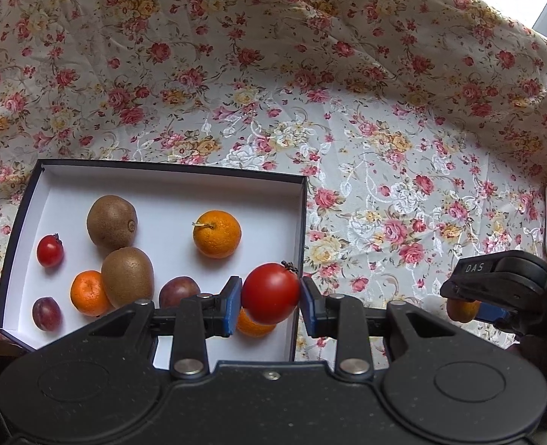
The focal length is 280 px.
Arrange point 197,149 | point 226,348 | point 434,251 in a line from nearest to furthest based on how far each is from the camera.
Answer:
point 226,348
point 434,251
point 197,149

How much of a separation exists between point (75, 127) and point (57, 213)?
10.5 centimetres

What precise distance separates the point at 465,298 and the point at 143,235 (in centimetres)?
29.2

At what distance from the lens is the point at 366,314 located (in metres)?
0.095

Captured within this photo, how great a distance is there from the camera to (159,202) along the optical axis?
267 millimetres

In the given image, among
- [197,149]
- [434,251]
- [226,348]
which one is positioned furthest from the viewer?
[197,149]

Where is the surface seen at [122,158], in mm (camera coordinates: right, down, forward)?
(-175, -73, 289)

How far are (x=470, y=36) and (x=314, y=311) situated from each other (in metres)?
0.360

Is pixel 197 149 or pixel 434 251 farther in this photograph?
pixel 197 149

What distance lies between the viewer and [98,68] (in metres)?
0.241

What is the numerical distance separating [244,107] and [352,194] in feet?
0.532

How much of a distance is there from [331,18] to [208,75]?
161mm

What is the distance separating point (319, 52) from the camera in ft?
0.974

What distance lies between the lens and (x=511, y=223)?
0.881 feet

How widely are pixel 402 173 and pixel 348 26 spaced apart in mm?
187

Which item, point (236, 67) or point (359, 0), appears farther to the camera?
point (236, 67)

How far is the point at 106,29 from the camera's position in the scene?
0.706ft

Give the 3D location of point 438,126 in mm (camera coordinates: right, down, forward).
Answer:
(220, -127, 315)

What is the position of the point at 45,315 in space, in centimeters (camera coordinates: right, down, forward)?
(-22.0, 9.1, 19.5)

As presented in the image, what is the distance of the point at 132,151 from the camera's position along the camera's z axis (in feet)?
0.963

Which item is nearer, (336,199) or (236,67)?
(336,199)

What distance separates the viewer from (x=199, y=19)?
0.816 ft

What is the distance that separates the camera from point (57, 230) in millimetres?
252
